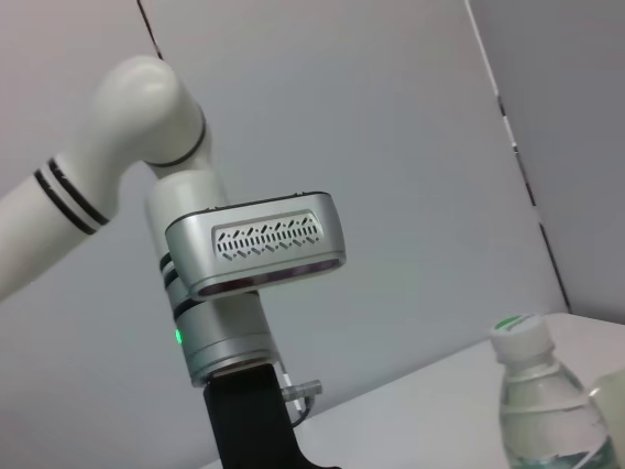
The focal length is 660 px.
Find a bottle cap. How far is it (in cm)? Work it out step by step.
Pixel: (521, 338)
Endpoints: (493, 347), (547, 328)
Apparent size = √((547 − 493)² + (347 − 328)²) = 57 px
Real size ≈ 3.1 cm
Distance = focal length × real size ÷ apparent size = 660 × 3.1 ÷ 57 = 35.9 cm
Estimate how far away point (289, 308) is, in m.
0.899
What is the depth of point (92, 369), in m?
0.858
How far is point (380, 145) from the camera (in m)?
0.896
